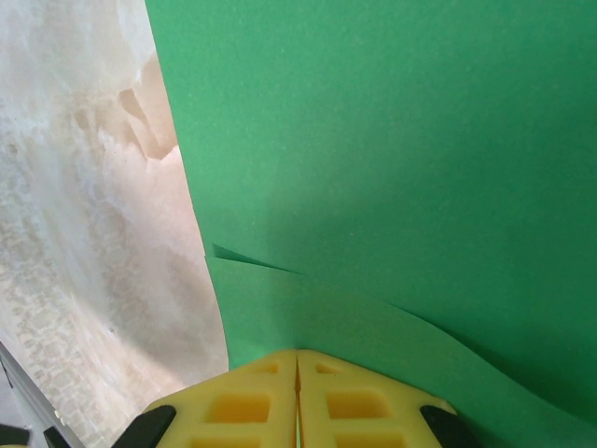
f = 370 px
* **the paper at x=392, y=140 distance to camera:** 59 millimetres
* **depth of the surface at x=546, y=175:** 47 millimetres
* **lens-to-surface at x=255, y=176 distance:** 80 millimetres
